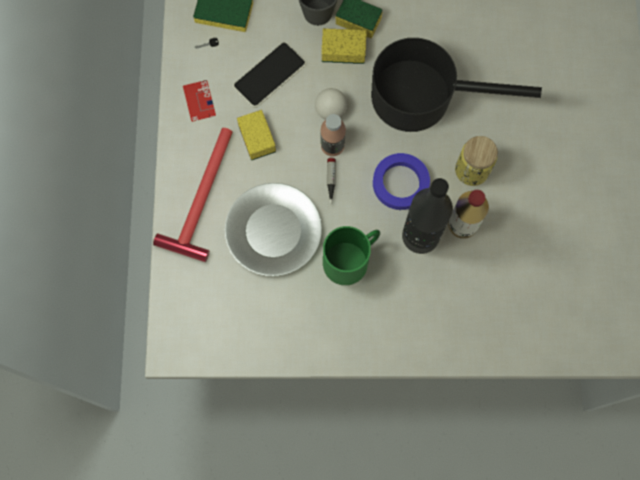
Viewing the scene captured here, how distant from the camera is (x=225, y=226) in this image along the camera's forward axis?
5.834ft

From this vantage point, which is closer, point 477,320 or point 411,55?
point 477,320

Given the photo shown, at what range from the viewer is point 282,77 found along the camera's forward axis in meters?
1.88

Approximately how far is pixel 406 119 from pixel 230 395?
37.09 inches

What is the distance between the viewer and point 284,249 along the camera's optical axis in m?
1.78

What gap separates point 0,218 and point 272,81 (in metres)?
0.66

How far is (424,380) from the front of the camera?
2.34 metres

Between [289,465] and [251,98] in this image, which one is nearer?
[251,98]

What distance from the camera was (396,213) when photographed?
1.80 m

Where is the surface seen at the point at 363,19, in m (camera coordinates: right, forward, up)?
(0.092, 1.878, 0.465)

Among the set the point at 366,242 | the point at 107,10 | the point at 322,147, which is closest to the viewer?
the point at 366,242

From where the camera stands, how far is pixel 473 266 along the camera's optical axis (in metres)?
1.77

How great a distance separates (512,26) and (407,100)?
29.0 cm

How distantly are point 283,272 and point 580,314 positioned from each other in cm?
58.8

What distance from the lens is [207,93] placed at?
1.87m

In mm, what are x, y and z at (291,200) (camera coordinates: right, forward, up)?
(-58, 1800, 80)

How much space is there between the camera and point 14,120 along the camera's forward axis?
60.13 inches

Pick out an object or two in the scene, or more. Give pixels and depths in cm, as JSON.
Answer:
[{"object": "card", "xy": [199, 100], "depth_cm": 187.0}, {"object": "marker", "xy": [331, 177], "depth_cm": 180.4}]
